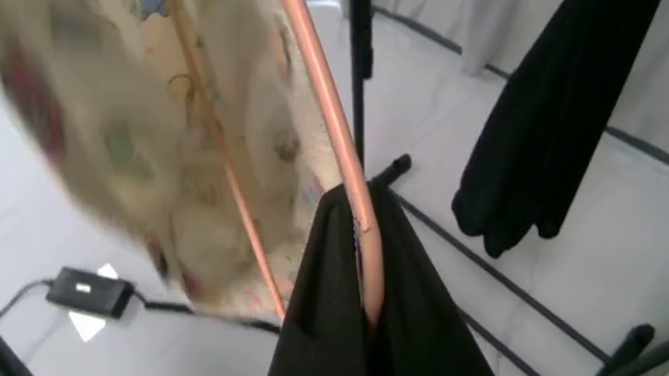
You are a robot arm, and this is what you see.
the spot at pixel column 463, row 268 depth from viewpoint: 118 cm
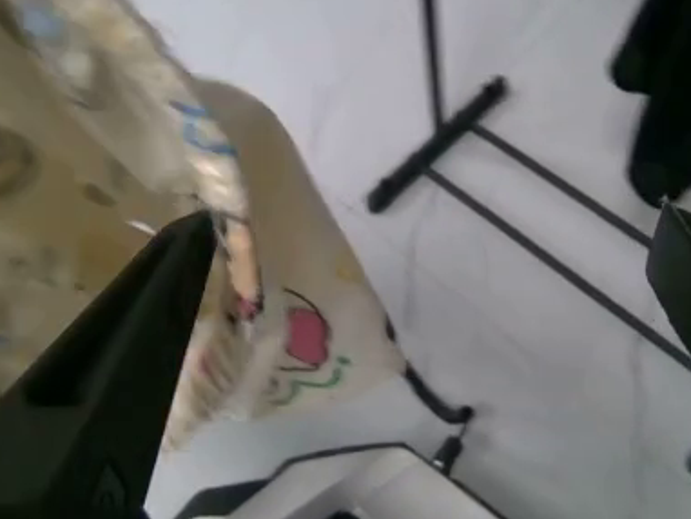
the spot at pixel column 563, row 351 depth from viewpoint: 100 cm
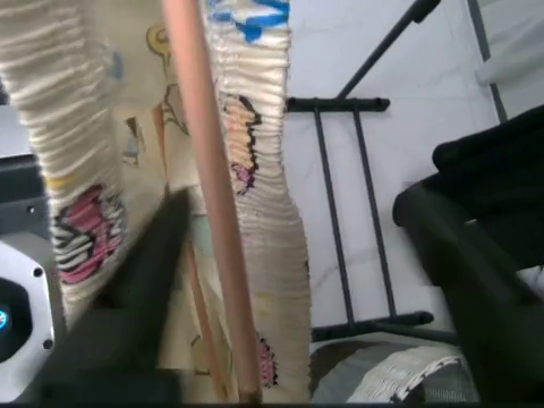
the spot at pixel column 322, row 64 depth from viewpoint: 129 cm
